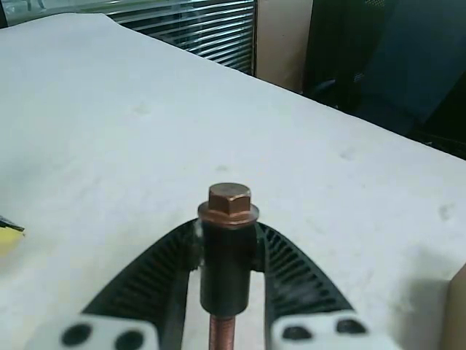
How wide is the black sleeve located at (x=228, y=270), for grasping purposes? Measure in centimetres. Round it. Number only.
2
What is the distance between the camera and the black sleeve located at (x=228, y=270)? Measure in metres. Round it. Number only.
0.12
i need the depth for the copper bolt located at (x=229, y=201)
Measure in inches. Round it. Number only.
5
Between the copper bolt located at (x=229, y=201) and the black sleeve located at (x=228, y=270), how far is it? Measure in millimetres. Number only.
26
